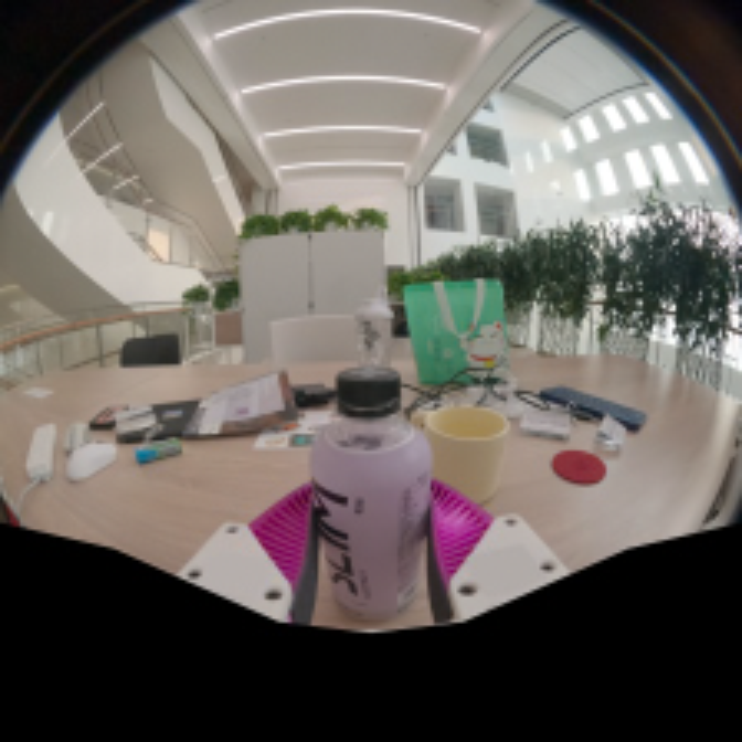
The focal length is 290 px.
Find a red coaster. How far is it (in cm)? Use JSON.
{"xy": [581, 468], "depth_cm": 29.6}
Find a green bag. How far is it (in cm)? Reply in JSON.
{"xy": [455, 326], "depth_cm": 66.6}
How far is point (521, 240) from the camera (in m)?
3.01
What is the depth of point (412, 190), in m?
6.69
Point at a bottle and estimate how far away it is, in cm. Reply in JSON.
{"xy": [372, 468], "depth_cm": 10.0}
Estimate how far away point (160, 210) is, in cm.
330.9
